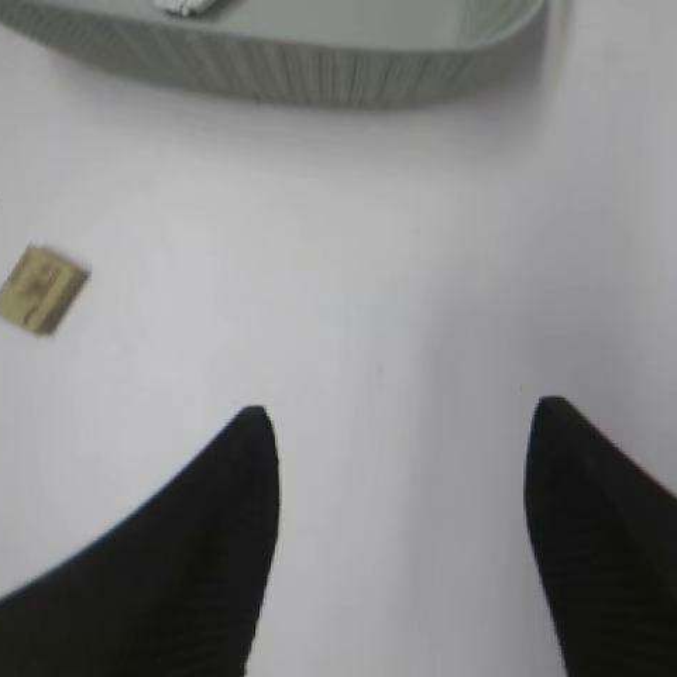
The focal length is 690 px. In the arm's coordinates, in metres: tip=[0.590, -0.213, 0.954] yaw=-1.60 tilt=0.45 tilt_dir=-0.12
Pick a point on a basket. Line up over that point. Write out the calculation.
Basket: at (309, 64)
Where the gripper would land: (380, 382)
Gap right in the image: about -0.024 m
Gap up in the image: about 0.106 m
Image right, in the arm's axes = (cos(yaw), sin(yaw)) = (cos(-1.60), sin(-1.60)) = (-0.029, -1.000)
Image up, in the arm's axes = (-sin(yaw), cos(yaw)) = (1.000, -0.029)
Move = gap right * image right + gap up * image up = -0.024 * (-0.029, -1.000) + 0.106 * (1.000, -0.029) = (0.107, 0.021) m
Goal = tip + move = (0.590, -0.213) + (0.107, 0.021) = (0.697, -0.192) m
Length of the move = sqrt(0.107^2 + 0.021^2) = 0.109 m
Lined up already (within 0.02 m)? 0.109 >= 0.02, so no
